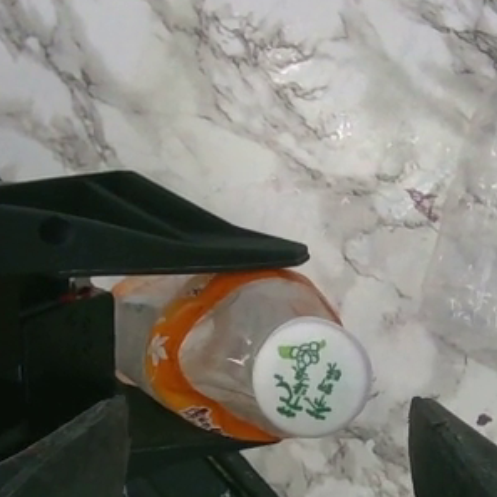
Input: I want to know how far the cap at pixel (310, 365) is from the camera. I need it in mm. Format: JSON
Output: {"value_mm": 162}
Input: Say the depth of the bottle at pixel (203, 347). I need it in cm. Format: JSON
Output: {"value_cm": 20.0}
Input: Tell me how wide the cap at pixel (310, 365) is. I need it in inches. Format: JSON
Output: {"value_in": 1.2}
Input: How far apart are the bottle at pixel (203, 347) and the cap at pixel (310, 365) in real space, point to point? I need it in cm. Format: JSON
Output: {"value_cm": 4.9}
